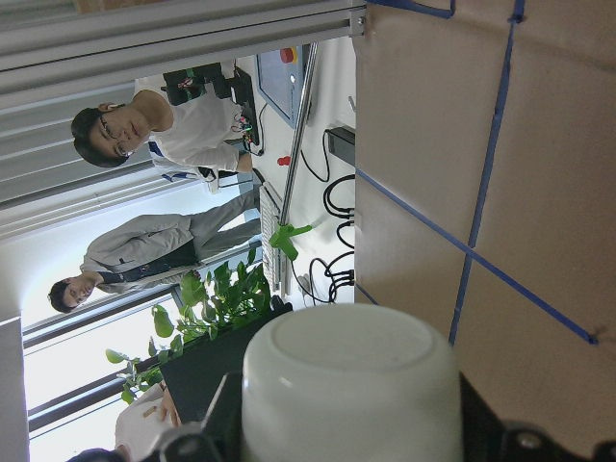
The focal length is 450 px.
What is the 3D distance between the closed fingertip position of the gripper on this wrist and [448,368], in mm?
58

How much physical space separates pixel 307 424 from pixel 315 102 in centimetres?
84.4

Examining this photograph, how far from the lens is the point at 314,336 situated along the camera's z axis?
4.71 inches

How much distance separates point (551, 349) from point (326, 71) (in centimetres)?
58.2

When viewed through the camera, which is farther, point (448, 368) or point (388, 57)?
point (388, 57)

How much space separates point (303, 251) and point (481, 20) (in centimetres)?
86.4

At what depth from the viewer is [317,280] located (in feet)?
3.923

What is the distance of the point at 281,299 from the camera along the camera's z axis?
1.567 m

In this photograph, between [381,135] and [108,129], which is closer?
[381,135]

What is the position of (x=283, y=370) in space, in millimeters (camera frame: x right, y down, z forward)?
(-6, 33, 107)

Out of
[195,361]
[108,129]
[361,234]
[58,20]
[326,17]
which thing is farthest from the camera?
[108,129]

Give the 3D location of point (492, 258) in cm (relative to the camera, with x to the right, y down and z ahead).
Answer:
(20.2, 3.0, 49.7)

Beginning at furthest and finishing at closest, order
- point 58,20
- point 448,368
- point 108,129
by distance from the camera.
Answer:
point 108,129 → point 58,20 → point 448,368

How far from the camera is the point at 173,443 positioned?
106 mm

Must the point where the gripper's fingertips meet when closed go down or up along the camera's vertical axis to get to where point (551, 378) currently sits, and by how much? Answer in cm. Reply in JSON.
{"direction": "down", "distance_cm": 10.1}

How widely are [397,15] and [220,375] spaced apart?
83.0 cm

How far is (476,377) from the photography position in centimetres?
59.8

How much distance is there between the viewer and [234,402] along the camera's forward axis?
0.430 ft

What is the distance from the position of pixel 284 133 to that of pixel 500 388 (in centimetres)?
72.3

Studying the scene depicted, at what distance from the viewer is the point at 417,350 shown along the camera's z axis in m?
0.113

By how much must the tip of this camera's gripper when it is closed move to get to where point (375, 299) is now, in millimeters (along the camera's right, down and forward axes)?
(103, 63, 622)

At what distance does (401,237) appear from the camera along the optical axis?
2.110 feet

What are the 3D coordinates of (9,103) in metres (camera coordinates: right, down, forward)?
(-0.271, -0.115, 0.400)

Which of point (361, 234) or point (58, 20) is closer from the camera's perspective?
point (58, 20)

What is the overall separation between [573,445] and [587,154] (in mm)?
326

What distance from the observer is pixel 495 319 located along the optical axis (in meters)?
0.527

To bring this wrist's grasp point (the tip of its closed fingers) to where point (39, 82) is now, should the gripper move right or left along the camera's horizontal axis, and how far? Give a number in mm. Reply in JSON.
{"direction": "left", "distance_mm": 256}
